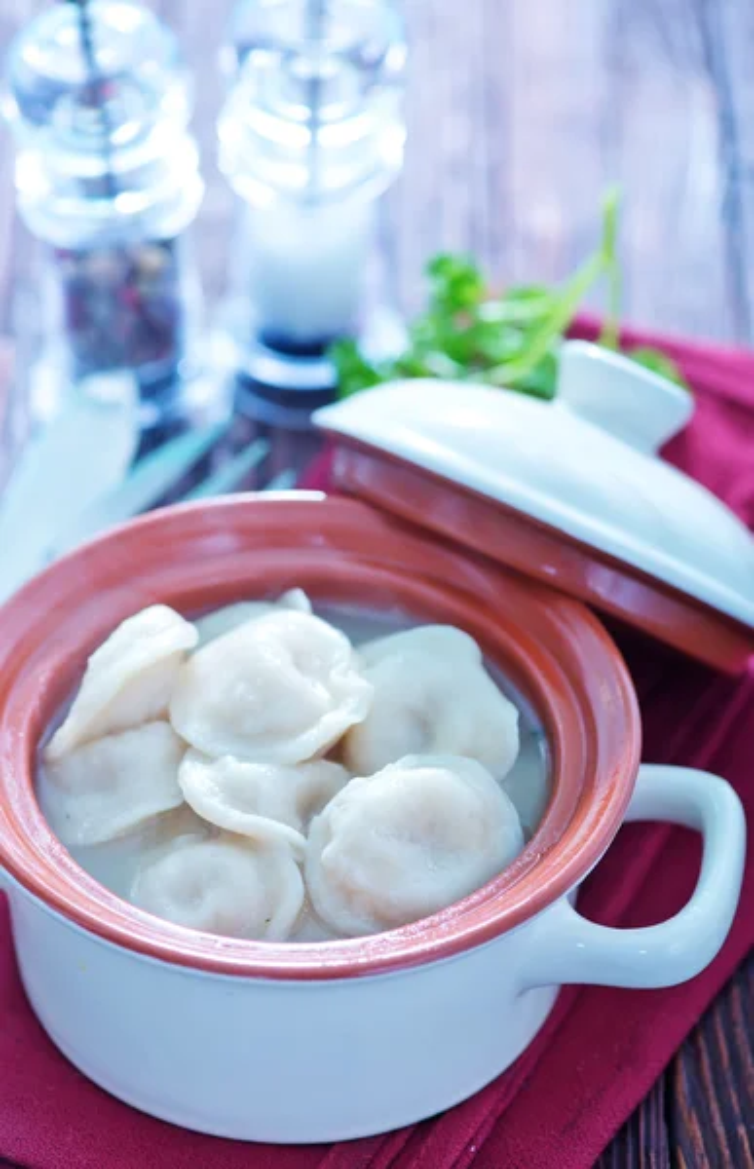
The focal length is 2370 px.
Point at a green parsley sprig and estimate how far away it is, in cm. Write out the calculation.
Location: (499, 326)
Endpoints: (336, 369), (620, 295)
Apparent size = sqrt((620 - 336)^2 + (369 - 295)^2) = 293 px
True size ≈ 7.7 cm
Distance = focal length * true size / apparent size = 2370 * 7.7 / 293 = 62.3 cm
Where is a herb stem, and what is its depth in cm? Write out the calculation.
Location: (550, 324)
Endpoints: (501, 384), (603, 252)
Apparent size = sqrt((603 - 501)^2 + (384 - 252)^2) = 167 px
True size ≈ 4.3 cm
Distance = focal length * true size / apparent size = 2370 * 4.3 / 167 = 61.0 cm
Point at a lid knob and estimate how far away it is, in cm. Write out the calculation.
Location: (622, 396)
Endpoints: (560, 363), (682, 427)
Apparent size = sqrt((682 - 560)^2 + (427 - 363)^2) = 138 px
True size ≈ 3.2 cm
Distance = focal length * true size / apparent size = 2370 * 3.2 / 138 = 55.0 cm
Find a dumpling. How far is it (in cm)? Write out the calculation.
Location: (408, 842)
Endpoints: (310, 893), (505, 795)
Apparent size = sqrt((505 - 310)^2 + (893 - 795)^2) = 218 px
True size ≈ 4.2 cm
Distance = focal length * true size / apparent size = 2370 * 4.2 / 218 = 45.7 cm
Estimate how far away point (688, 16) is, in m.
0.790
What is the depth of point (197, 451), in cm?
60.5
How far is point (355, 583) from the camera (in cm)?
52.2
